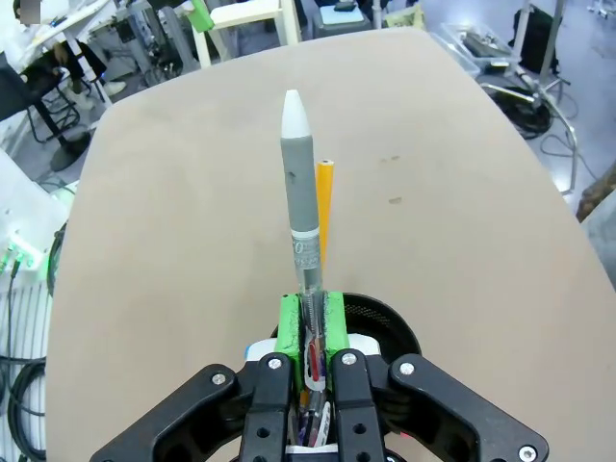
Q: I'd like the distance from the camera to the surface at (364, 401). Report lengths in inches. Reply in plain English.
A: From where the picture was taken, the surface at (364, 401) is about 3.2 in away.
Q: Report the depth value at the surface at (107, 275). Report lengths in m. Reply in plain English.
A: The camera sees the surface at (107, 275) at a depth of 0.334 m.
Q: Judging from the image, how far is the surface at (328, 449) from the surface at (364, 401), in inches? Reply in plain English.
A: The distance from the surface at (328, 449) to the surface at (364, 401) is 0.6 in.
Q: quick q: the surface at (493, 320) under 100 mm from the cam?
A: No
